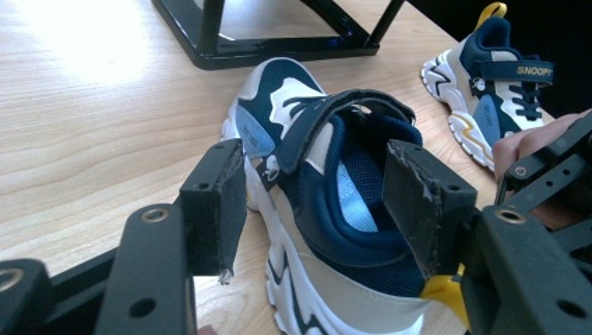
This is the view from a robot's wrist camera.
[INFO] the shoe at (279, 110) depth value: 210 millimeters
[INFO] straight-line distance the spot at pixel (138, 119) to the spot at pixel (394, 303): 203 millimeters
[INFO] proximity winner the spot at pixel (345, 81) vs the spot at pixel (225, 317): the spot at pixel (225, 317)
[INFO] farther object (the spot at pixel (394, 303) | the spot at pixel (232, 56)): the spot at pixel (232, 56)
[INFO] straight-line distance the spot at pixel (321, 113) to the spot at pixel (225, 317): 119 millimeters
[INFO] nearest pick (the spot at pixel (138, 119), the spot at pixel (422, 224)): the spot at pixel (422, 224)
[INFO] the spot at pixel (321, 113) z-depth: 156 millimeters
